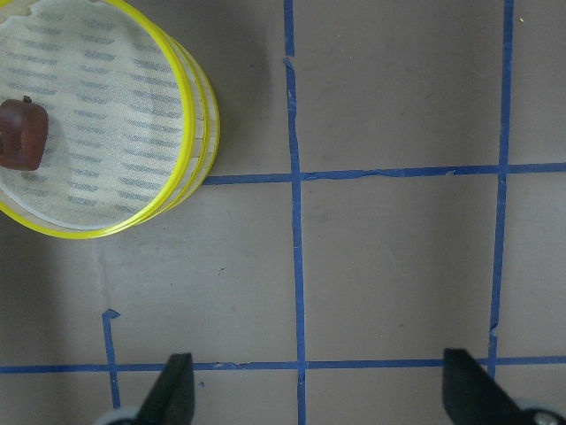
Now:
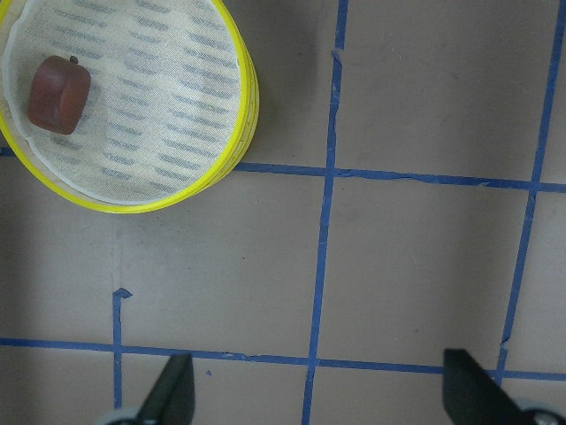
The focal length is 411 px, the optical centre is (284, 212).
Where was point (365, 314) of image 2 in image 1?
[348, 313]
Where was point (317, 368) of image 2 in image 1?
[307, 371]
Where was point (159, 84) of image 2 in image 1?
[112, 111]
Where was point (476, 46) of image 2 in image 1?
[425, 37]
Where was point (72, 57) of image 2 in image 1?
[25, 98]
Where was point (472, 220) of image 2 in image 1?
[444, 210]
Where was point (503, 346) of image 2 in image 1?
[492, 333]
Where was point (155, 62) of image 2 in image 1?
[105, 91]
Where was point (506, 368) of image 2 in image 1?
[498, 355]
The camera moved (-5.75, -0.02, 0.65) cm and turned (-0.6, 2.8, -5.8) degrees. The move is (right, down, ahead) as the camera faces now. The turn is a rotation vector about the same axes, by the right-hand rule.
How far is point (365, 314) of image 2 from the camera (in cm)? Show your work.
In image 1: (348, 313)
Lens distortion: small
Corrected for the turn = (348, 313) rotated by (0.6, -2.8, 5.8) degrees = (317, 313)
Parallax in x = 317 - 365 = -48 px
Pixels from centre = 317 - 284 = 33 px
Depth = (focal length × move right - pixels from centre × move ahead) / parallax = (411 × (-5.75) - 33 × 0.65) / (-48) = (-2363.25 - 21.45) / (-48) = -2384.7 / (-48) = 49.7 cm
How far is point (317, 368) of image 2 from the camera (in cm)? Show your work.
In image 1: (307, 371)
Lens distortion: small
Corrected for the turn = (307, 371) rotated by (0.6, -2.8, 5.8) degrees = (271, 366)
Parallax in x = 271 - 317 = -46 px
Pixels from centre = 271 - 284 = -13 px
Depth = (focal length × move right - pixels from centre × move ahead) / parallax = (411 × (-5.75) - (-13) × 0.65) / (-46) = (-2363.25 - (-8.45)) / (-46) = -2354.8 / (-46) = 51.2 cm
